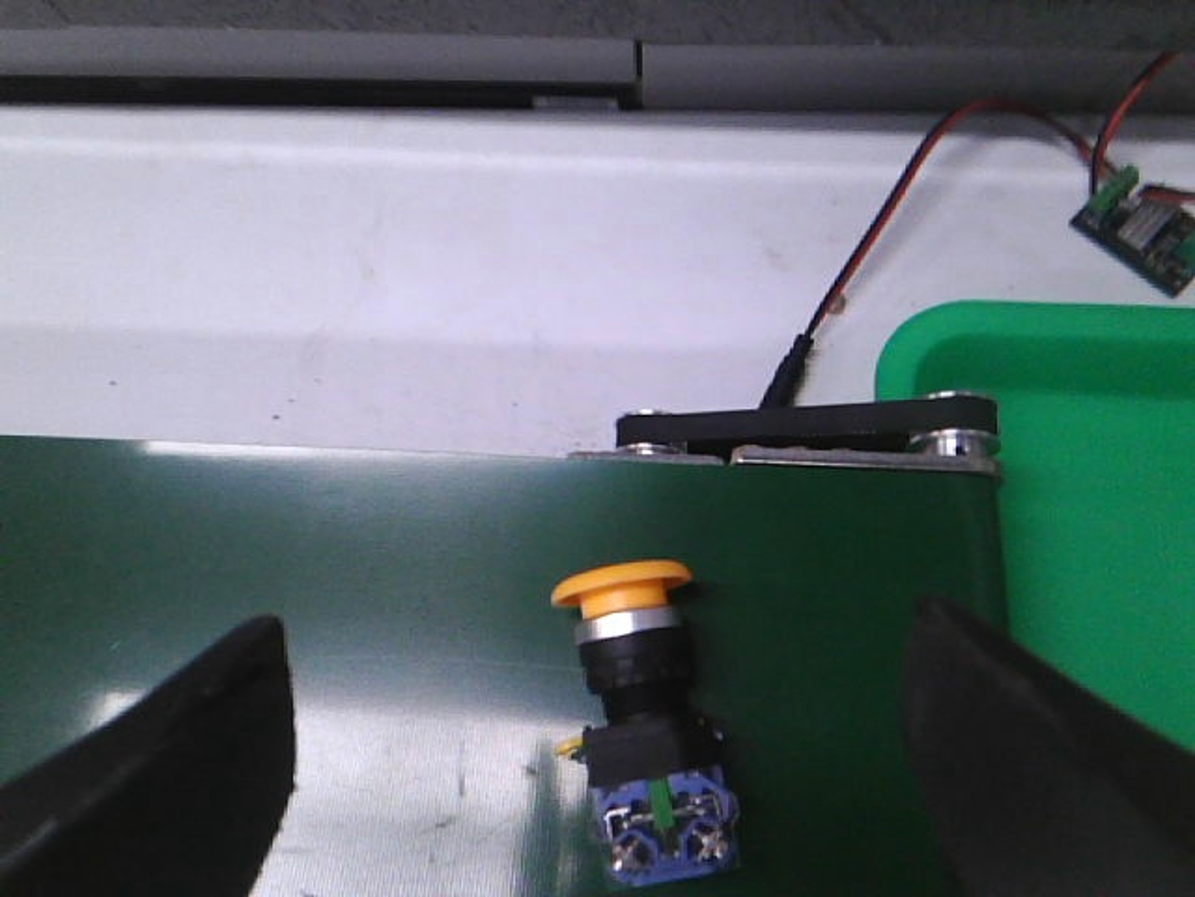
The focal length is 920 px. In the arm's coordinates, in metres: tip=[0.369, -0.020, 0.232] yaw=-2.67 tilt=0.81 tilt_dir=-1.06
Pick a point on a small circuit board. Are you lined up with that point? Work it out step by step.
Small circuit board: pixel (1147, 232)
Where the gripper would land if lowered straight down: (636, 771)
Gap right in the image ≈ 0.204 m
Gap up in the image ≈ 0.197 m
Image right, in the arm's axes = (cos(yaw), sin(yaw)) = (cos(-2.67), sin(-2.67)) = (-0.891, -0.454)
Image up, in the arm's axes = (-sin(yaw), cos(yaw)) = (0.454, -0.891)
Move = gap right * image right + gap up * image up = 0.204 * (-0.891, -0.454) + 0.197 * (0.454, -0.891) = (-0.092, -0.268) m
New position = tip + move = (0.369, -0.020) + (-0.092, -0.268) = (0.277, -0.288) m
Distance to move = sqrt((-0.092)^2 + (-0.268)^2) = 0.283 m
Lined up (within 0.02 m)? 0.283 >= 0.02, so no
